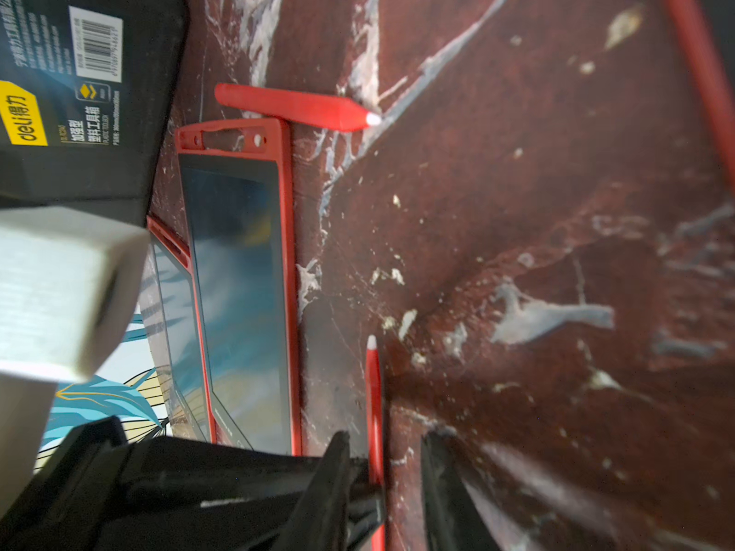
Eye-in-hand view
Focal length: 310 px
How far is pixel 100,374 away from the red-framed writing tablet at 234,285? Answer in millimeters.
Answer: roughly 547 mm
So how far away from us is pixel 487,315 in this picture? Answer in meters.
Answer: 0.076 m from the camera.
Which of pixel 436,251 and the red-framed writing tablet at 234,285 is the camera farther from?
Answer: The farther one is the red-framed writing tablet at 234,285.
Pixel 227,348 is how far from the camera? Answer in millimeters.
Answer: Looks like 223 mm.
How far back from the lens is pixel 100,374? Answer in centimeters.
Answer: I'd say 55.6 cm.
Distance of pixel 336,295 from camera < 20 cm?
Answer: Yes.
